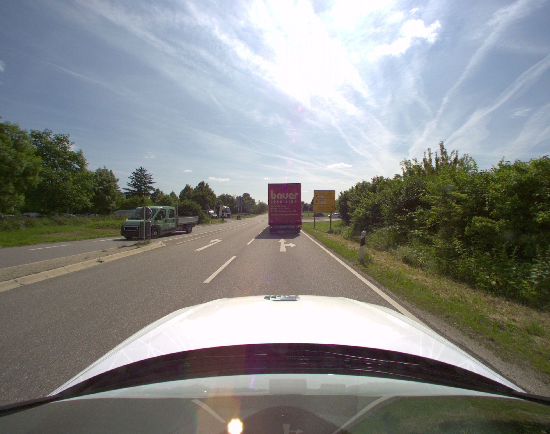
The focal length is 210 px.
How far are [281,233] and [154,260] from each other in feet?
34.7

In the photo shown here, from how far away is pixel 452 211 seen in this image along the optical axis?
718 cm

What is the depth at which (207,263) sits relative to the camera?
6.79 meters

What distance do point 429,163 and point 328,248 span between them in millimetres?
11750

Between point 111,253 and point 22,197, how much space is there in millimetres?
15255

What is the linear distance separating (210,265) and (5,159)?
56.4 feet

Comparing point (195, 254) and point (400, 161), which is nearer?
point (195, 254)

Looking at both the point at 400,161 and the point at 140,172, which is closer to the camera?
the point at 400,161

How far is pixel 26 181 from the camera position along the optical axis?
14797mm

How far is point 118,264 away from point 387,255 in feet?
33.4

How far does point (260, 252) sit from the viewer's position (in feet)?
28.7

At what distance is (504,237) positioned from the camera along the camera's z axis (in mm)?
5538

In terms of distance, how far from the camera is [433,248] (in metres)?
7.58

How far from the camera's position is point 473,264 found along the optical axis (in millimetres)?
5785

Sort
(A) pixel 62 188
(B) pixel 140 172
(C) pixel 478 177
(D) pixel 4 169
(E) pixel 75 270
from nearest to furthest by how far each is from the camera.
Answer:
(E) pixel 75 270
(C) pixel 478 177
(D) pixel 4 169
(A) pixel 62 188
(B) pixel 140 172

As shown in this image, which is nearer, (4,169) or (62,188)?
(4,169)

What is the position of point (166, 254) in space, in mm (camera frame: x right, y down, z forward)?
(-4136, 1414, 8204)

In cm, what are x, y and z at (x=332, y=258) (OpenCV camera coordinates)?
(199, 141, 737)

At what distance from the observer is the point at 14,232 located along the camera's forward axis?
13589 mm

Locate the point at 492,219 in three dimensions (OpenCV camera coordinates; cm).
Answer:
(664, 8, 638)

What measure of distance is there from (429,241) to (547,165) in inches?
157

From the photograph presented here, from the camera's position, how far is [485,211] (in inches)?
263

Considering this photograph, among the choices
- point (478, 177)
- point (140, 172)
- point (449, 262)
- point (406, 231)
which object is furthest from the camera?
point (140, 172)
